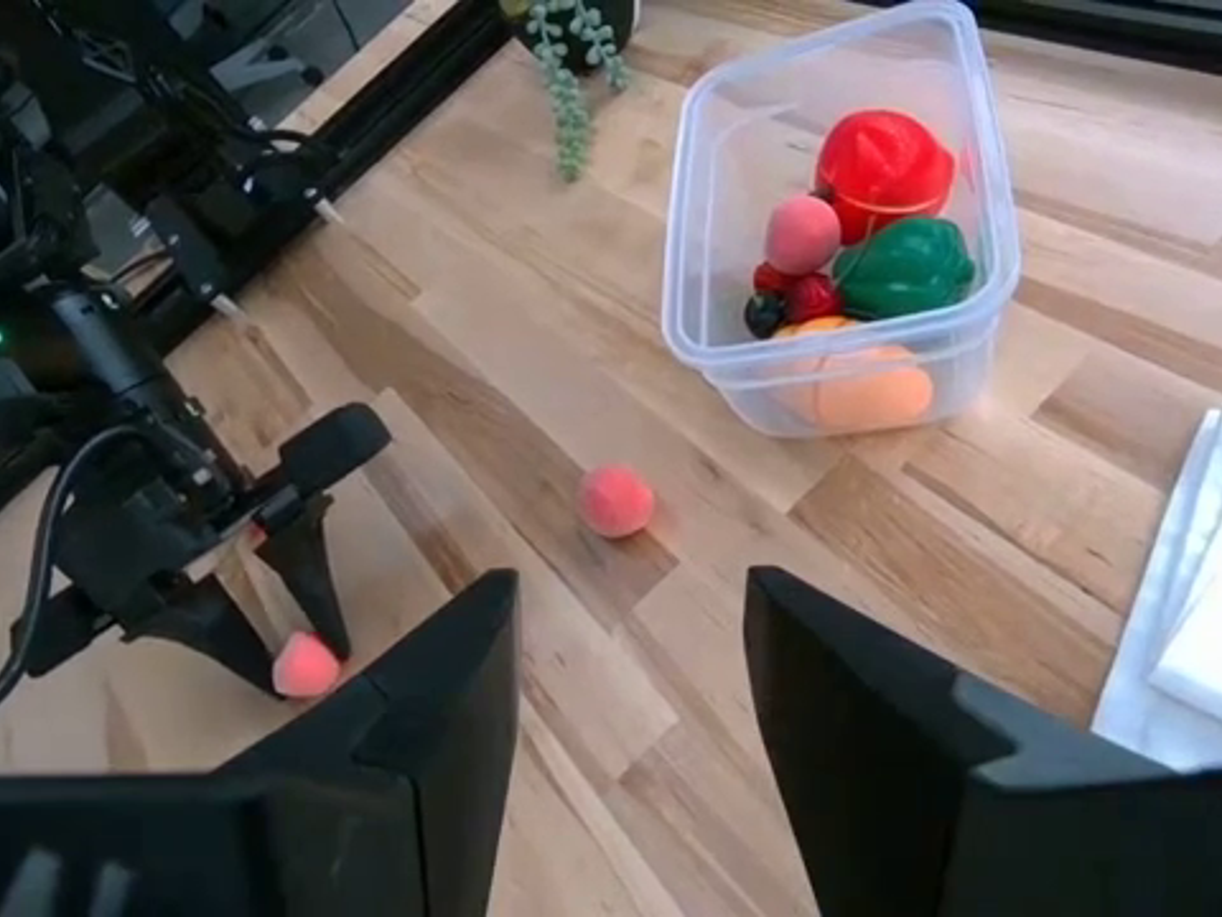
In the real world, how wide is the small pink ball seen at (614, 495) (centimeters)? 3.1 centimeters
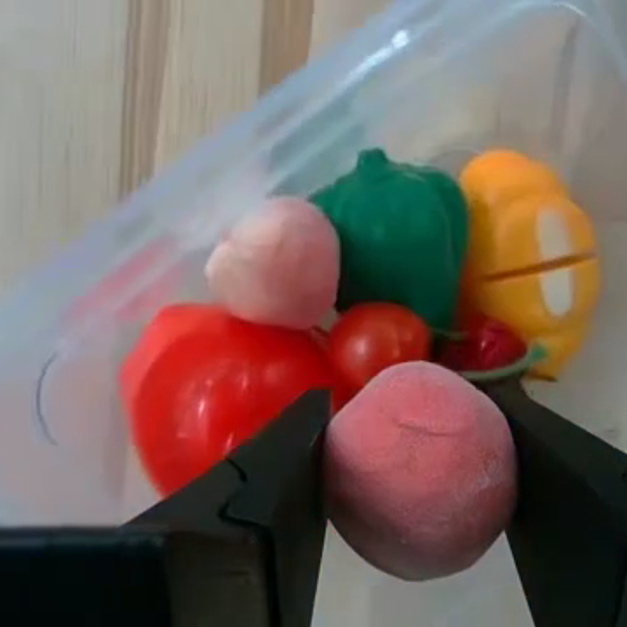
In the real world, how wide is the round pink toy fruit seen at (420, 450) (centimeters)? 3.1 centimeters
